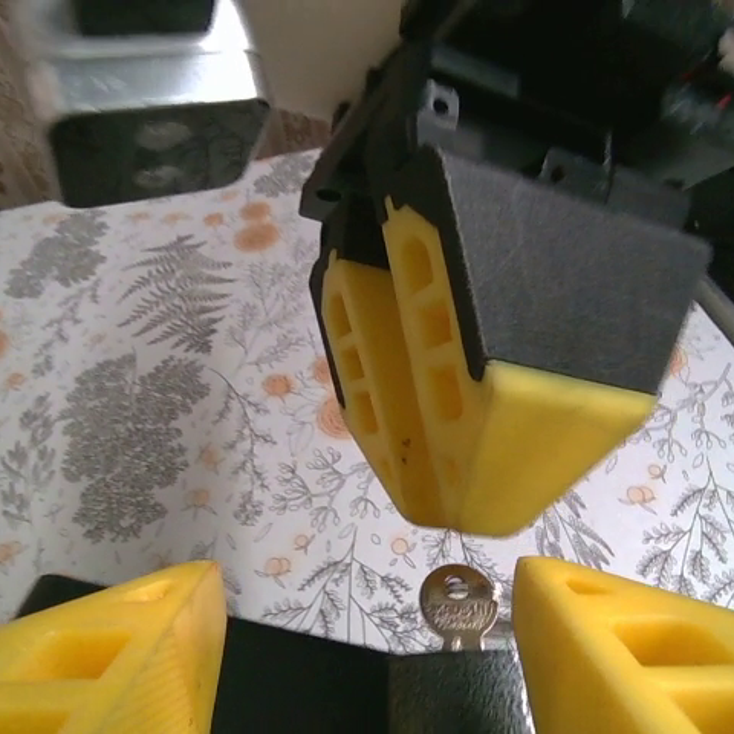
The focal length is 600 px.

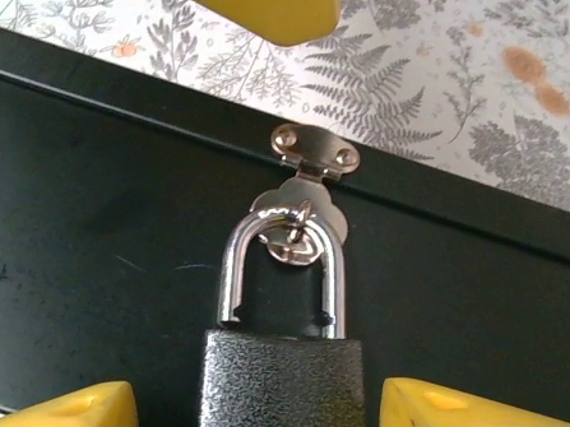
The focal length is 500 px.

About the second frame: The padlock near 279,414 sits 0.6 cm from the gripper's fingertips.
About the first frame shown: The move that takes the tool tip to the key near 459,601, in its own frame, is 1.9 cm to the right, 2.4 cm down and 1.9 cm forward.
